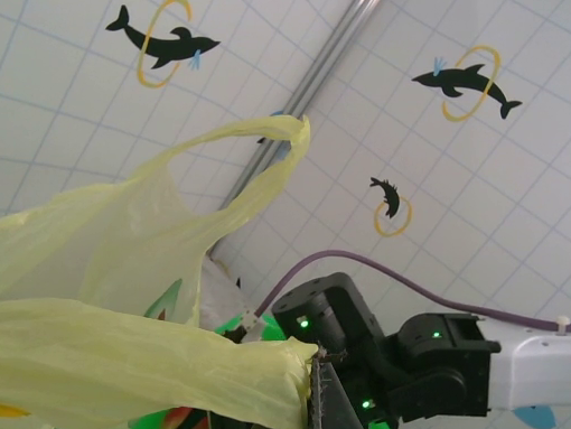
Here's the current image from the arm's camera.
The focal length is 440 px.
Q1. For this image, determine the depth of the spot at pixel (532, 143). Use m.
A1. Roughly 0.713 m.

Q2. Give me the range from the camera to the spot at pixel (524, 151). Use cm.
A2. About 71.8 cm.

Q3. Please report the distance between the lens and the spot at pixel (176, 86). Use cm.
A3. Roughly 67.1 cm.

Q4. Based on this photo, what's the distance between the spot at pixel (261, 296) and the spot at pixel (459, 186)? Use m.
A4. Just about 0.456 m.

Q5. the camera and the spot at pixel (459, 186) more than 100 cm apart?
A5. No

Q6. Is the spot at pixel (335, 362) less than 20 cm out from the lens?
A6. No

